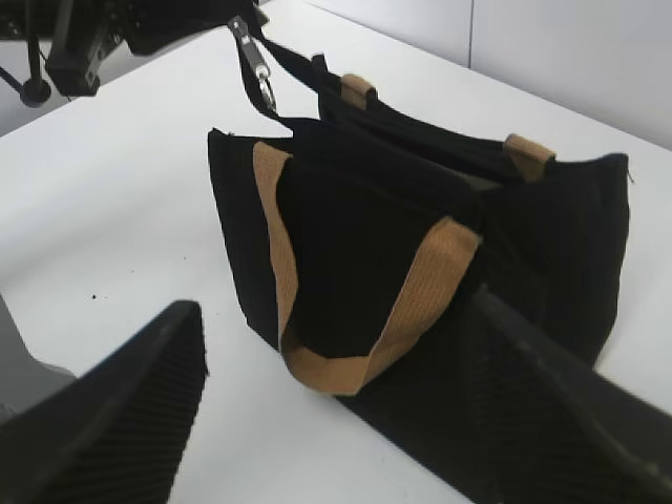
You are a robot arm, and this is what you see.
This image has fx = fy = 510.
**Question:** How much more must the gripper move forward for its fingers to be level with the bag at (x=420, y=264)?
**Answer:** 12.6 cm

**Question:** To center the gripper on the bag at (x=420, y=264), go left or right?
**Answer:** right

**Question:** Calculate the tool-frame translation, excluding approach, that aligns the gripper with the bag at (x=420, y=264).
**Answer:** 4.6 cm right / 4.7 cm down

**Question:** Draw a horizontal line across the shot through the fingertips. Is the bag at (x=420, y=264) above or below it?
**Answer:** above

